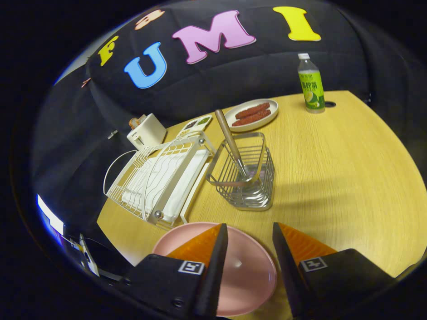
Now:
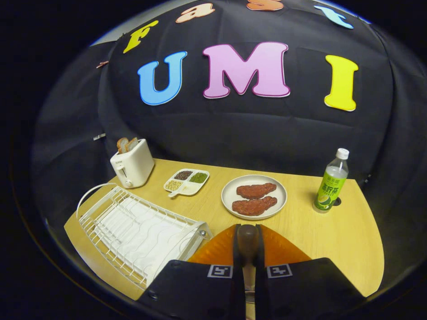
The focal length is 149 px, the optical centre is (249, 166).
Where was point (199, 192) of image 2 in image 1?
[206, 129]
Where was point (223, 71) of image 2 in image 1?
[195, 42]
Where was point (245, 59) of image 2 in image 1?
[208, 29]
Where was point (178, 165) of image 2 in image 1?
[185, 123]
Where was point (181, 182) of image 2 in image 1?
[189, 129]
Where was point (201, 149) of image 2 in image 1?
[202, 104]
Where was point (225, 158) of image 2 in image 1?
[224, 105]
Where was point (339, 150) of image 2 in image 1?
[300, 55]
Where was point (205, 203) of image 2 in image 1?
[210, 134]
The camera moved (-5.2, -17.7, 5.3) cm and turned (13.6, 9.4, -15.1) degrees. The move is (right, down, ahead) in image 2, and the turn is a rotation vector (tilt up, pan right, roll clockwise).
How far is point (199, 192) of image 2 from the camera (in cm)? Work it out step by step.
In image 1: (206, 129)
Lens distortion: too large to triangulate
Depth by eye ≈ 46.8 cm
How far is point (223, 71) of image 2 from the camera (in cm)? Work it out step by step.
In image 1: (195, 42)
Lens distortion: too large to triangulate
Depth by eye ≈ 44.6 cm
